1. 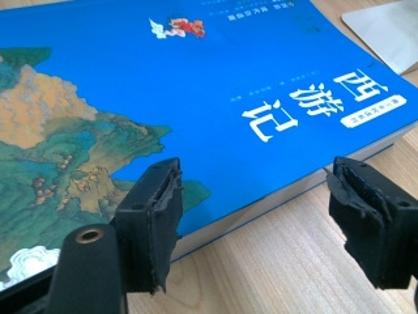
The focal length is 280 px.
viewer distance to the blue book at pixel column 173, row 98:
15cm
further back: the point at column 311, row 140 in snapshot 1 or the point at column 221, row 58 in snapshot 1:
the point at column 221, row 58 in snapshot 1
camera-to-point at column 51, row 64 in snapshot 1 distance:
15cm
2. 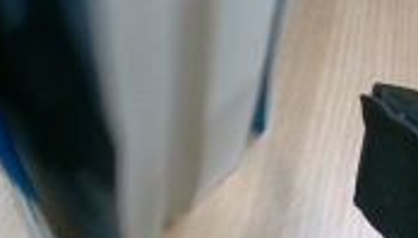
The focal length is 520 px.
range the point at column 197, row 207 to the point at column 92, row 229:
4cm
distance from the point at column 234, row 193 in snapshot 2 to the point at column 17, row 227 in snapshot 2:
6cm
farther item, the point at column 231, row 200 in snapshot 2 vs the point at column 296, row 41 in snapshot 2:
the point at column 296, row 41 in snapshot 2
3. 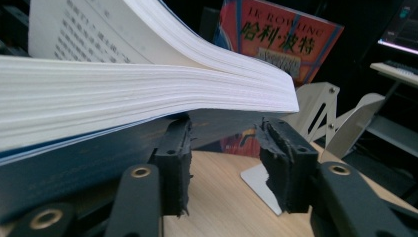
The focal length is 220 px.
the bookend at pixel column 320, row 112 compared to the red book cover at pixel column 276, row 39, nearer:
the red book cover
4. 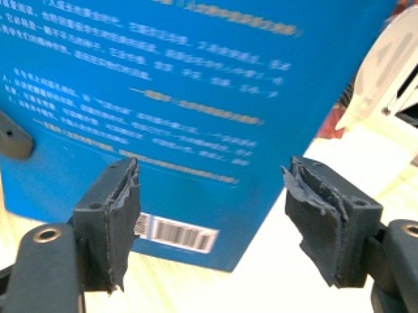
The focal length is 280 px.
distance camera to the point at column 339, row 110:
35cm
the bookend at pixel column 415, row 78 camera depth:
33cm
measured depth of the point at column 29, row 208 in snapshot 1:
11cm
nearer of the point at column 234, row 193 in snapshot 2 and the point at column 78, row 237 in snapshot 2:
the point at column 78, row 237 in snapshot 2
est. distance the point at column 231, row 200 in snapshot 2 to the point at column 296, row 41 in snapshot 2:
7cm
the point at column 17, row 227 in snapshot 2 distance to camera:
14cm
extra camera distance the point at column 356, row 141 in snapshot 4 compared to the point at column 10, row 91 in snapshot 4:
23cm
